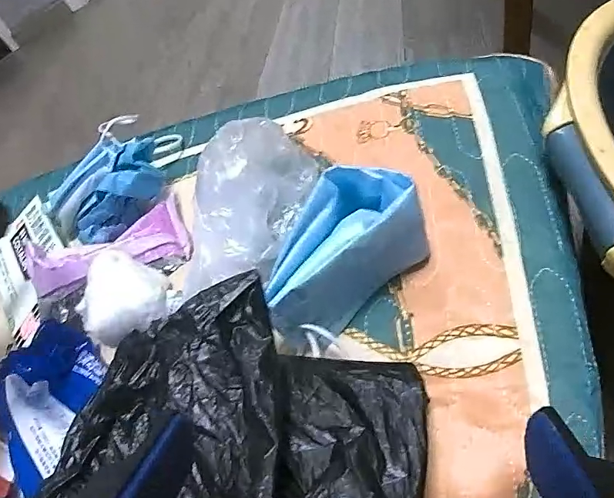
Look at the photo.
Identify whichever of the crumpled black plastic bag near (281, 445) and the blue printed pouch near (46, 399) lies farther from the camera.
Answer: The blue printed pouch is deeper.
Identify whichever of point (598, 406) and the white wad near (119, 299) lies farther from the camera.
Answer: The white wad near (119, 299) is deeper.
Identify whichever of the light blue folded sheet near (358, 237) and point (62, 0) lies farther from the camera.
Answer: Point (62, 0) is deeper.
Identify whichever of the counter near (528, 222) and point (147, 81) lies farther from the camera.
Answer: Point (147, 81) is deeper.
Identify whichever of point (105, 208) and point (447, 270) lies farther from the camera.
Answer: Point (105, 208) is deeper.
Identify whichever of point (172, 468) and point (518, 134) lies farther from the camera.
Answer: Point (518, 134) is deeper.
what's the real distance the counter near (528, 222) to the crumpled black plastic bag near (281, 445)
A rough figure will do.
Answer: It's about 14 cm.
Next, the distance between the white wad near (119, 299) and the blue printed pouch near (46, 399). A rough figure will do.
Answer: Best guess: 9 cm.
